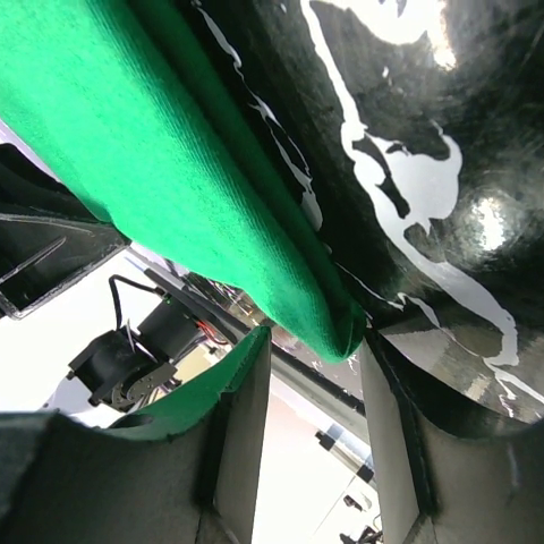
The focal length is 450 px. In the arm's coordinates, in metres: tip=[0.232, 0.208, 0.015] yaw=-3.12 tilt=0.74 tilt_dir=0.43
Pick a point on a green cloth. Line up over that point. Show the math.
Green cloth: pixel (108, 85)
Going straight down, the gripper lands at: (338, 307)
Offset right in the picture ≈ -0.054 m
Offset up in the picture ≈ 0.074 m
Picture right, in the arm's axes = (cos(yaw), sin(yaw)) = (cos(-3.12), sin(-3.12)) = (-1.000, -0.022)
Picture up, in the arm's axes = (-sin(yaw), cos(yaw)) = (0.022, -1.000)
Move = offset right · picture right + offset up · picture up = -0.054 · (-1.000, -0.022) + 0.074 · (0.022, -1.000) = (0.056, -0.073) m
New position = tip + move = (0.232, 0.208) + (0.056, -0.073) = (0.288, 0.135) m
Length of the move = √(0.056² + (-0.073)²) = 0.092 m
Lined up before moving (within 0.02 m)? 0.092 ≥ 0.02, so no
